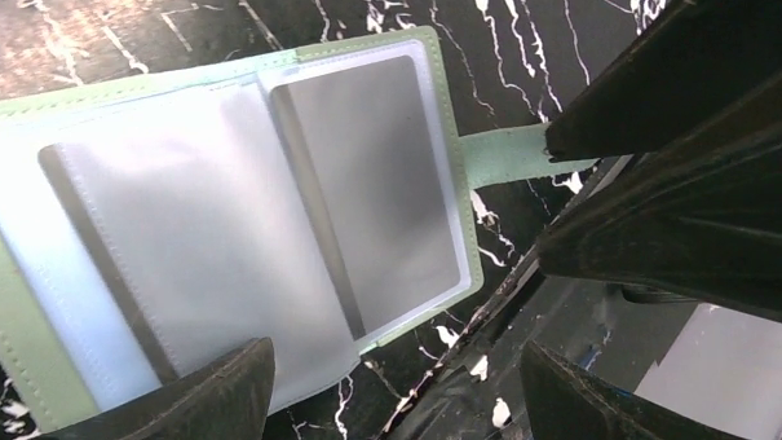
The TCP must translate sideways to align with the card holder at pixel (244,223), by 4.4 cm left.
To be level with the grey credit card at pixel (367,197), the gripper must still advance 5.2 cm.
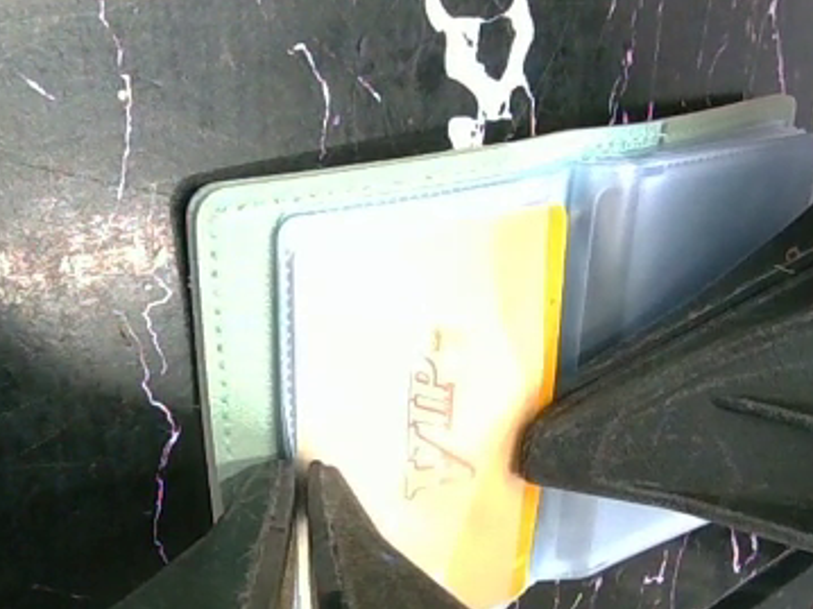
The TCP must translate sideways to align with the orange card at pixel (474,390), by 3.2 cm right.
To be level with the orange card at pixel (474,390), the gripper must still advance 2.0 cm.
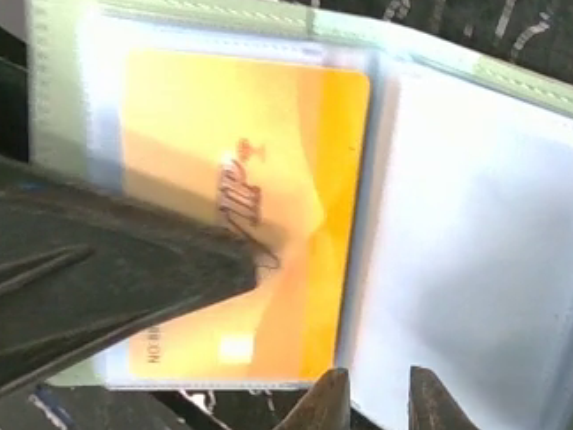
The TCP must translate sideways to align with the card holder at pixel (526,246), by 3.3 cm right.
To be level with the orange credit card at pixel (243,209), the gripper must still advance 3.9 cm.
